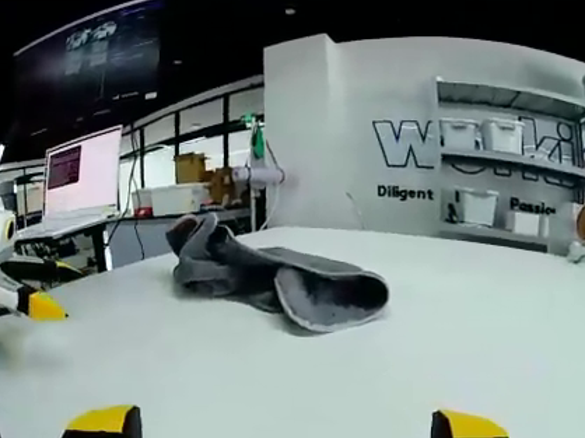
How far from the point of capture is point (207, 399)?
0.197 m

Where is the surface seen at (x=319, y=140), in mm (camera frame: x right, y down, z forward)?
(257, -752, 2749)

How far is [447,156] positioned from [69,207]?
2.695 meters

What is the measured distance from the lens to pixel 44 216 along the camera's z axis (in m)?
0.701

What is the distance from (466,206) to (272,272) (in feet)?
6.833

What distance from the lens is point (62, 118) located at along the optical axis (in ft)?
2.047

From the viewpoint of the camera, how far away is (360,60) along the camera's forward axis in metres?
2.671

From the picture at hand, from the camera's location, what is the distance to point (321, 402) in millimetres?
196

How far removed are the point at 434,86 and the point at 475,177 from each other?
945 millimetres

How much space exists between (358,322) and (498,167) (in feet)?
8.603

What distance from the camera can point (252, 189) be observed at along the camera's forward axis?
2655mm

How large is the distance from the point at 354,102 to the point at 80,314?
9.405ft

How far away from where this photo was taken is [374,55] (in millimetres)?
2606

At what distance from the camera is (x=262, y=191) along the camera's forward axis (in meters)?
2.961

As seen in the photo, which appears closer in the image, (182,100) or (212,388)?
(212,388)

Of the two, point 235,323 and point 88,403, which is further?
point 235,323

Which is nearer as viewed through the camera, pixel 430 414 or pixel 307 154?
pixel 430 414

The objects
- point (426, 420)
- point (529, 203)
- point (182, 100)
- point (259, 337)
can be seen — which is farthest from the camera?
point (182, 100)

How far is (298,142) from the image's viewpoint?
2.832 metres

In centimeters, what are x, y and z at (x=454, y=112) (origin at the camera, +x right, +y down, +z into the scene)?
(143.4, -102.2, 227.7)

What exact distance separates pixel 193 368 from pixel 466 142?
223.3cm

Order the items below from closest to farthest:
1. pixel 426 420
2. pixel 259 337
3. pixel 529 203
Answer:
pixel 426 420 → pixel 259 337 → pixel 529 203

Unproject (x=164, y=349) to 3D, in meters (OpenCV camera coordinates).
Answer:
(-0.139, 0.135, 0.274)
